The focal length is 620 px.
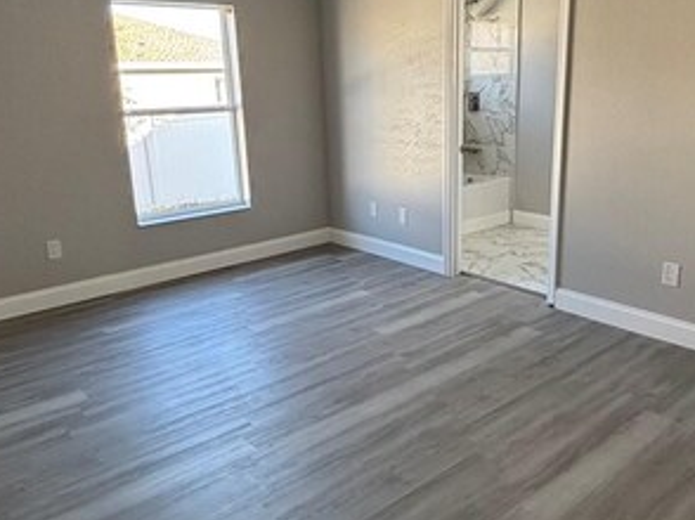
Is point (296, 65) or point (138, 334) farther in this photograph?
point (296, 65)

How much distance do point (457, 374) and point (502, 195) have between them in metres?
3.36

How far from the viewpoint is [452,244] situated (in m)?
4.52

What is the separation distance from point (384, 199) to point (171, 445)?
288 cm

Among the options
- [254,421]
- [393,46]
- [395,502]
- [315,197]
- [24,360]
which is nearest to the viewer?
[395,502]

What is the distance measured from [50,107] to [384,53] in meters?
2.34

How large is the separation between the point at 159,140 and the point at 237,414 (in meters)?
2.56

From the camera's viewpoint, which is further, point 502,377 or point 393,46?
point 393,46

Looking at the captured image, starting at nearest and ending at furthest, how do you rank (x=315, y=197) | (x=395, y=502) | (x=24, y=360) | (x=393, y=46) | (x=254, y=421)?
(x=395, y=502)
(x=254, y=421)
(x=24, y=360)
(x=393, y=46)
(x=315, y=197)

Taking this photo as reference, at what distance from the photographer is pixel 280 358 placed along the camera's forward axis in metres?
3.34

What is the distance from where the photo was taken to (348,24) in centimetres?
484

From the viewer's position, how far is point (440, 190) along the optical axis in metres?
4.49

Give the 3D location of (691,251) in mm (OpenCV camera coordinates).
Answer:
(1806, -49, 3106)

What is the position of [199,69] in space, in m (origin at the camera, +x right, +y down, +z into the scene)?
(-1.10, -1.46, 4.68)

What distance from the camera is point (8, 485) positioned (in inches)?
95.7

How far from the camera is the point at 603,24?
320 centimetres

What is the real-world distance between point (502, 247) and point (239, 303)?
2356mm

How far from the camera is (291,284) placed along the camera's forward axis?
453 cm

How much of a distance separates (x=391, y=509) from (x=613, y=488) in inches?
31.6

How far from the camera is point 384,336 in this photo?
3543mm

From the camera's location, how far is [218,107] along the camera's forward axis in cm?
483

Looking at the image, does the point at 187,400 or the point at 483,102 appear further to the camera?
the point at 483,102

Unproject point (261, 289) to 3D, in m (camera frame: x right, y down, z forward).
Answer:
(-0.59, 0.20, 4.46)
